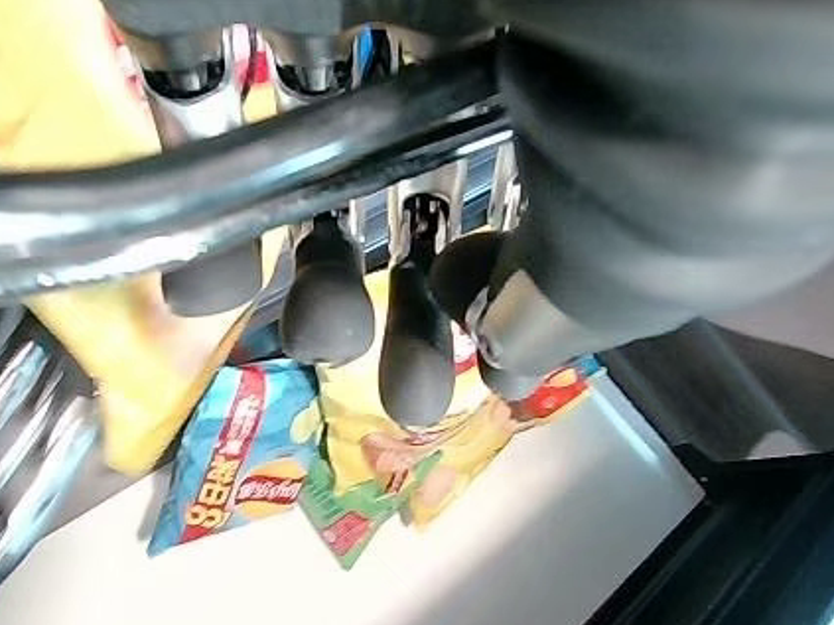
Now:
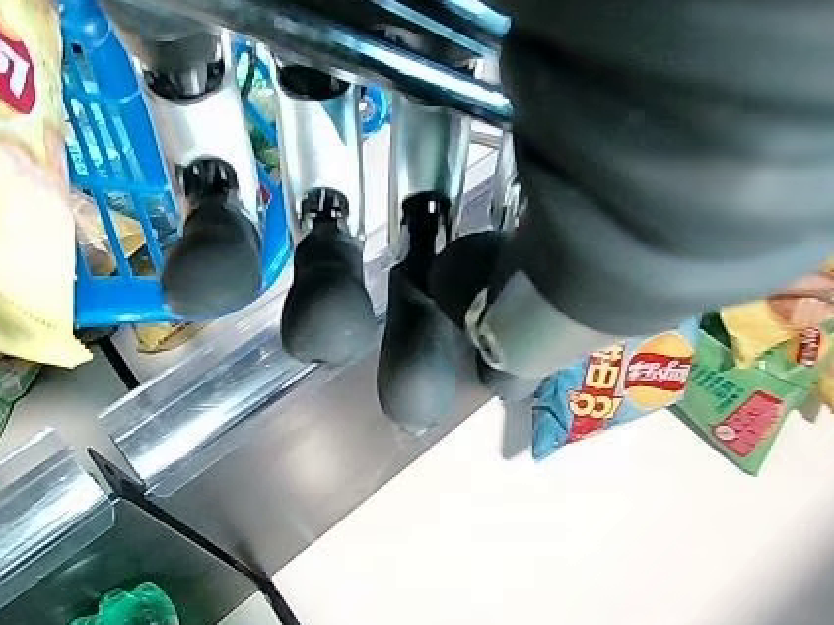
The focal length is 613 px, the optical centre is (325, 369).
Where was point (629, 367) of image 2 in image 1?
[241, 487]
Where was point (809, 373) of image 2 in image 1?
[393, 500]
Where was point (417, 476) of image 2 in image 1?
[44, 553]
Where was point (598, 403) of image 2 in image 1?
[209, 515]
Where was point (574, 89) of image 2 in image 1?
on the gripper
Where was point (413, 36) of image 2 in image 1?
moved
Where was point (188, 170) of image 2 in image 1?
moved
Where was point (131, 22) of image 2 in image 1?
moved
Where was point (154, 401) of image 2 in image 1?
out of view
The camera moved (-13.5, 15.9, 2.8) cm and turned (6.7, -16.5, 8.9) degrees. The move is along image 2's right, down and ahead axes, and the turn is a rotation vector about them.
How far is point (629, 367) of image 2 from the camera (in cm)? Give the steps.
In image 1: (241, 487)
Lens distortion: small
Corrected for the turn = (241, 487) rotated by (-6.7, 16.5, -8.9) degrees = (444, 563)
Shift in y = 563 − 367 = 196 px
Pixels from centre = 563 − 369 = 194 px
Depth = (focal length × move down − pixels from centre × move ahead) ÷ shift = (613 × 15.9 − 194 × 2.8) ÷ 196 = (9746.7 − 543.2) ÷ 196 = 9203.5 ÷ 196 = 47.0 cm
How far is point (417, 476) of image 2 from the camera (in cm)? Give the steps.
In image 1: (44, 553)
Lens distortion: small
Corrected for the turn = (44, 553) rotated by (-6.7, 16.5, -8.9) degrees = (265, 644)
Shift in y = 644 − 476 = 168 px
Pixels from centre = 644 − 369 = 275 px
Depth = (focal length × move down − pixels from centre × move ahead) ÷ shift = (613 × 15.9 − 275 × 2.8) ÷ 168 = (9746.7 − 770) ÷ 168 = 8976.7 ÷ 168 = 53.4 cm
